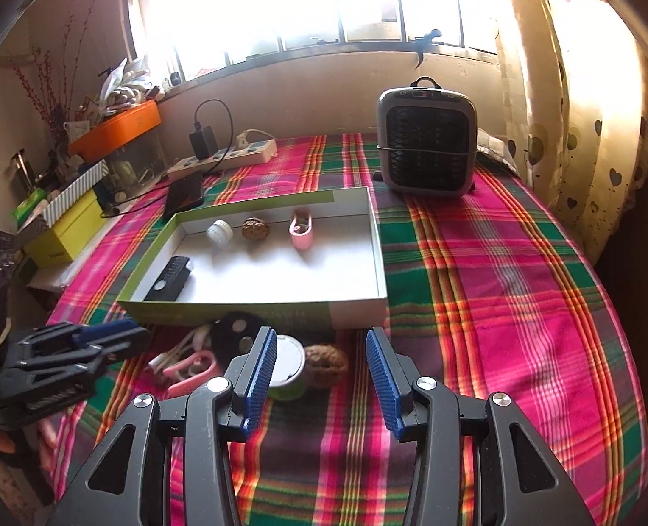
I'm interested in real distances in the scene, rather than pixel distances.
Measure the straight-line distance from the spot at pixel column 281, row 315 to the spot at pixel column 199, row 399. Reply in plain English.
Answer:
Somewhere around 11.0 centimetres.
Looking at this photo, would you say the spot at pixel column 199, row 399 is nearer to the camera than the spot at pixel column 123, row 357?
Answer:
Yes
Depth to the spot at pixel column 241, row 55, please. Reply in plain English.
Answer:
The depth is 46.3 centimetres.
